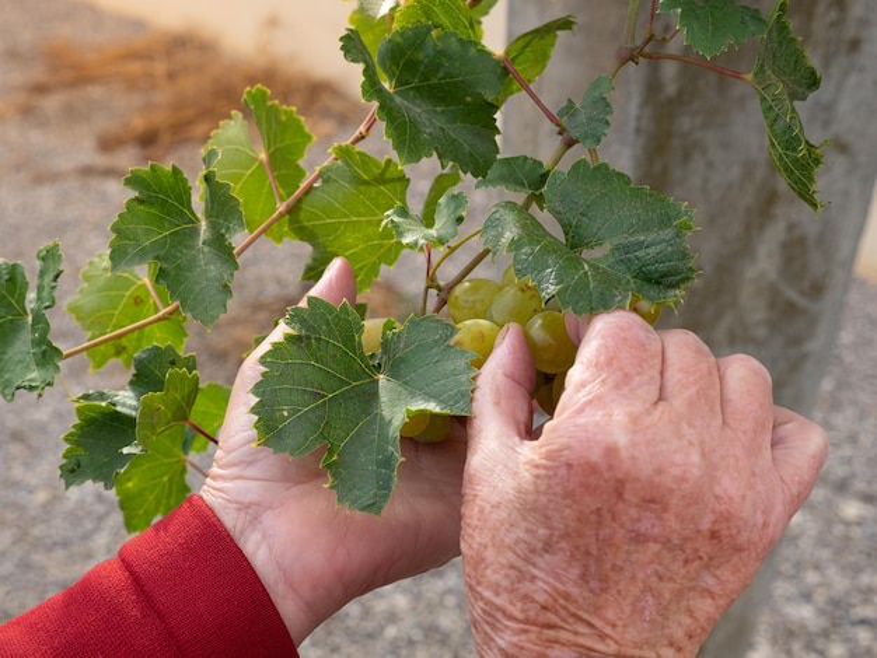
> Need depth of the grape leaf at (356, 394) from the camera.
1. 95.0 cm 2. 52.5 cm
2. 52.5 cm
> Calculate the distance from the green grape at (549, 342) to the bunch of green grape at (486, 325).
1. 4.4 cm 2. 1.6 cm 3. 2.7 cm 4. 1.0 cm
3. 2.7 cm
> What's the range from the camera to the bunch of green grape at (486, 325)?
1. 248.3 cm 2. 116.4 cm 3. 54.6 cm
3. 54.6 cm
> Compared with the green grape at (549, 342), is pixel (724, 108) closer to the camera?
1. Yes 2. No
2. No
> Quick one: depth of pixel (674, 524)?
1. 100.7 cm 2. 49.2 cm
2. 49.2 cm
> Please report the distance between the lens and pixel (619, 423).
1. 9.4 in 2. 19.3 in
2. 19.3 in
